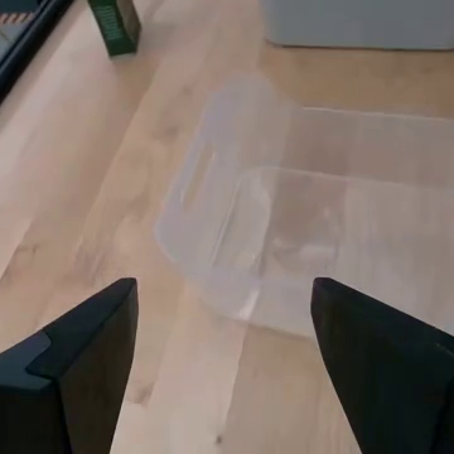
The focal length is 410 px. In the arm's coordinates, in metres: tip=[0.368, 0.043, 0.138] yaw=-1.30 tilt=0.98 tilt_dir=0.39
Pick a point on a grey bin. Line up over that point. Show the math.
Grey bin: pixel (381, 24)
Where the gripper would land: (250, 416)
Error right in the picture ≈ 0.137 m
Error up in the picture ≈ 0.286 m
Picture right, in the arm's axes = (cos(yaw), sin(yaw)) = (cos(-1.30), sin(-1.30)) = (0.267, -0.964)
Picture up, in the arm's axes = (-sin(yaw), cos(yaw)) = (0.964, 0.267)
Move = error right × picture right + error up × picture up = 0.137 × (0.267, -0.964) + 0.286 × (0.964, 0.267) = (0.312, -0.056) m
New position = tip + move = (0.368, 0.043) + (0.312, -0.056) = (0.680, -0.013) m
Distance to move = √(0.312² + (-0.056)²) = 0.317 m
Lined up to begin with (within 0.02 m)? 0.317 ≥ 0.02, so no
